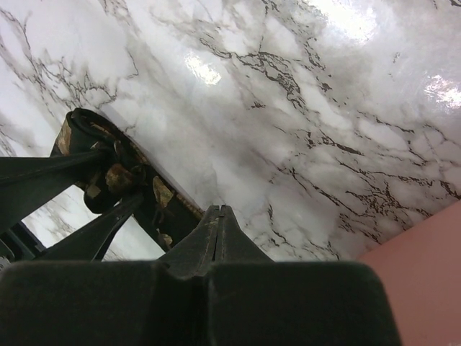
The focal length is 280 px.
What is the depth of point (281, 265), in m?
0.03
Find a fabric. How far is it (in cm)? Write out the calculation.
Pixel: (167, 215)
Edge pixels: (91, 211), (145, 156)
Apparent size = sqrt((145 - 91)^2 + (211 - 156)^2) = 77 px
Actual size ≈ 5.1 cm
Depth = focal length * actual size / apparent size = 280 * 5.1 / 77 = 18.5 cm
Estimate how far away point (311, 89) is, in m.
0.14
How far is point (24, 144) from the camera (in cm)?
26.5
